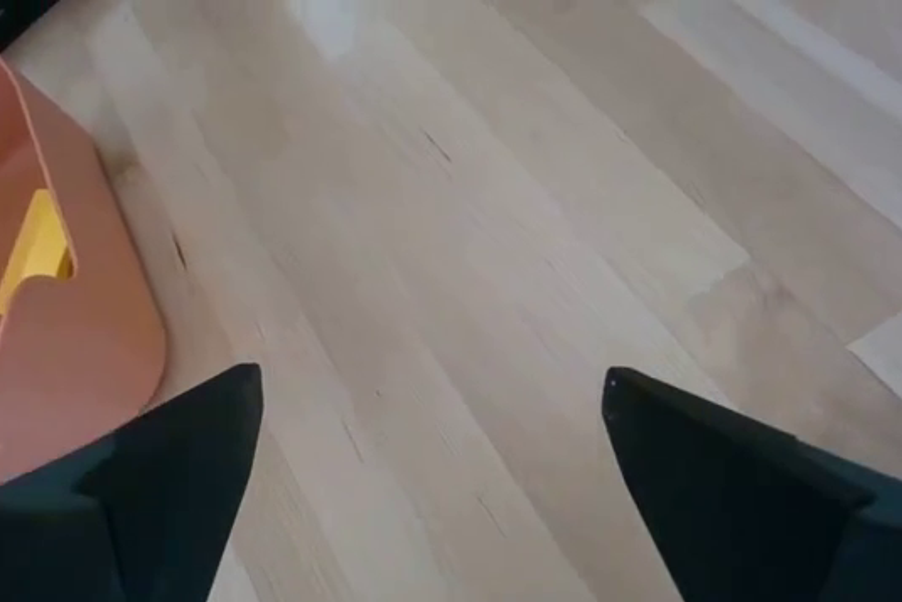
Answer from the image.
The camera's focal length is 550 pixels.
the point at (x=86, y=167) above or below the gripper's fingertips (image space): above
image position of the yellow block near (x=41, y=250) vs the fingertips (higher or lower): higher
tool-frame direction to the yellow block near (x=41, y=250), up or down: down
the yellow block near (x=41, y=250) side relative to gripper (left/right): left
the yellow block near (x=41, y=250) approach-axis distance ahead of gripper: 222 millimetres
